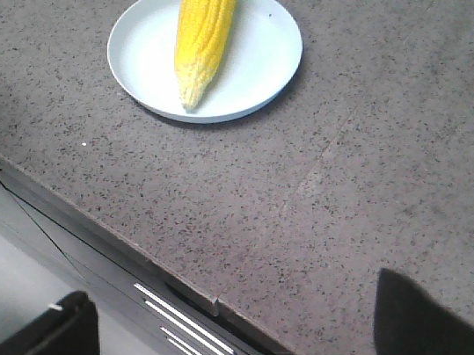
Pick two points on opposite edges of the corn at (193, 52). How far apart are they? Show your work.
Actual size ≈ 4.3 cm
Opposite edges: (175, 50), (222, 56)
Size in pixels = √((222 - 175)² + (56 - 50)²) = 47 px
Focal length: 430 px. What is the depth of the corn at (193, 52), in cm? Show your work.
Distance from the camera = focal length · actual size / size in pixels = 430 · 4.3 / 47 = 39.3 cm
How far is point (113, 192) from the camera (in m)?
0.355
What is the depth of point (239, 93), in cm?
40.3
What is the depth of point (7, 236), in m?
1.266
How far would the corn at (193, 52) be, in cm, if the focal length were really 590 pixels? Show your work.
Distance from the camera = focal length · actual size / size in pixels = 590 · 4.3 / 47 = 54.0 cm
